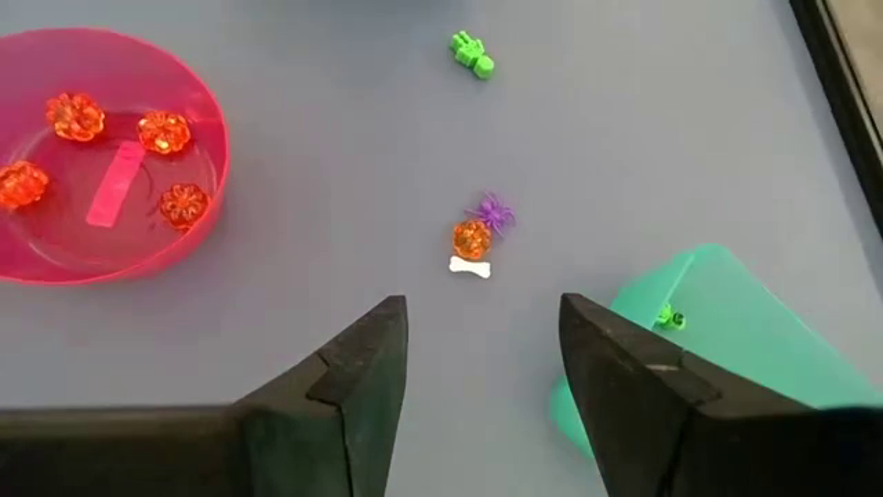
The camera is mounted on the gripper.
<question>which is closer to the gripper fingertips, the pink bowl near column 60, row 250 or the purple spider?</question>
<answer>purple spider</answer>
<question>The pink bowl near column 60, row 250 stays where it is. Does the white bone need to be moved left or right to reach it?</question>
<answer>left</answer>
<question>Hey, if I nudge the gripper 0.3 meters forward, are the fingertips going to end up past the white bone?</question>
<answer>Yes.</answer>
